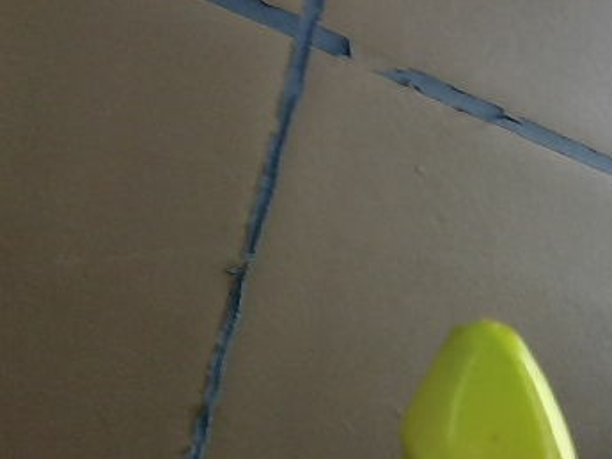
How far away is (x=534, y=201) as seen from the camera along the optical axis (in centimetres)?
45.5

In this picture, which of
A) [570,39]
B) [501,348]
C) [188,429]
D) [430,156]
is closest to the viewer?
[501,348]

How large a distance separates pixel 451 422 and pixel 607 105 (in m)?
0.386

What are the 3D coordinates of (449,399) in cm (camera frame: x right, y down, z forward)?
(2.4, 2.9, 13.9)

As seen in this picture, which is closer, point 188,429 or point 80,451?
point 80,451

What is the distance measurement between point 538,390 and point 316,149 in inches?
9.97

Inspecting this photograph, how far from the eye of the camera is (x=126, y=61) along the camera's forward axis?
0.335 m

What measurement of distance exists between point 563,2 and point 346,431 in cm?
26.0

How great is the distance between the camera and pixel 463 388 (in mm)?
139

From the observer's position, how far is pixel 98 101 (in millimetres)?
332

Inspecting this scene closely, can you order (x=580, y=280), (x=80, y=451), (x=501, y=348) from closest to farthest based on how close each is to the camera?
(x=501, y=348), (x=80, y=451), (x=580, y=280)

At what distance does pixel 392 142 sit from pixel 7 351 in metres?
0.193

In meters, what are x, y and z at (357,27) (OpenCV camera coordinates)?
(0.024, -0.095, 0.383)

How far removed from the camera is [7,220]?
323mm

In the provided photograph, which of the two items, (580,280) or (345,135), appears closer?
(345,135)

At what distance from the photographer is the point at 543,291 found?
468 mm

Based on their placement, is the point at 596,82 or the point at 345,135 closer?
the point at 345,135

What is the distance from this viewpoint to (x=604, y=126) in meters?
0.475

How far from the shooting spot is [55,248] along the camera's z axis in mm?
333

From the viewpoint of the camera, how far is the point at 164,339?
0.359m

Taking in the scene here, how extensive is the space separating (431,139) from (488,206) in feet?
0.178

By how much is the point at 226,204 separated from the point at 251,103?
4.5 centimetres

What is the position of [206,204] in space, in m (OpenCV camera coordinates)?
(-0.042, -0.011, 0.360)
